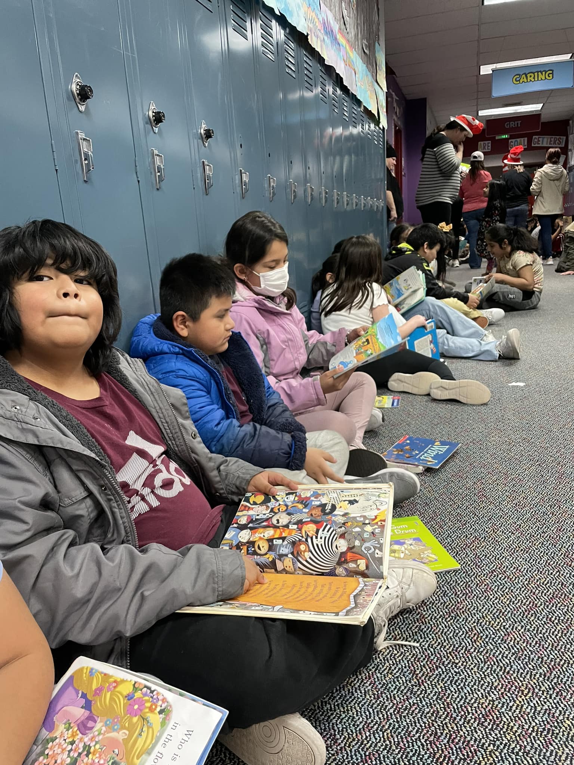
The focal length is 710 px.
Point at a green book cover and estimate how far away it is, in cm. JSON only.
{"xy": [419, 545], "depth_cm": 146.4}
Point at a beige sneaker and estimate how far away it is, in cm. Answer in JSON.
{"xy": [460, 391], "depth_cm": 234.1}
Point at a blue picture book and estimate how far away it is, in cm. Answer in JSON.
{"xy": [421, 451], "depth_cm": 189.4}
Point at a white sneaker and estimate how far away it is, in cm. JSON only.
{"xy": [402, 594], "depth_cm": 126.2}
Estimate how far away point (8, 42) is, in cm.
126.1
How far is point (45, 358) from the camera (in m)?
1.116
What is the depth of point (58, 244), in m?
1.100
